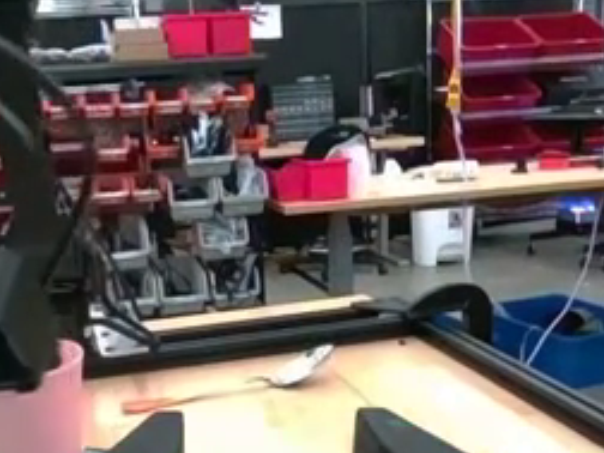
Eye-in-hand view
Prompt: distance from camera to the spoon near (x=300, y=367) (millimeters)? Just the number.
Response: 715

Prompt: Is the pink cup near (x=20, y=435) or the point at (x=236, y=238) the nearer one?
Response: pink cup near (x=20, y=435)

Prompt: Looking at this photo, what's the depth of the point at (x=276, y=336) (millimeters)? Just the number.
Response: 786

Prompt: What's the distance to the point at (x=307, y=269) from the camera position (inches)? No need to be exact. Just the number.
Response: 140

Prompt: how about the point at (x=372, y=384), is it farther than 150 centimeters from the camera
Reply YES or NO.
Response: NO

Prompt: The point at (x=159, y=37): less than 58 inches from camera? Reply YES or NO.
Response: NO

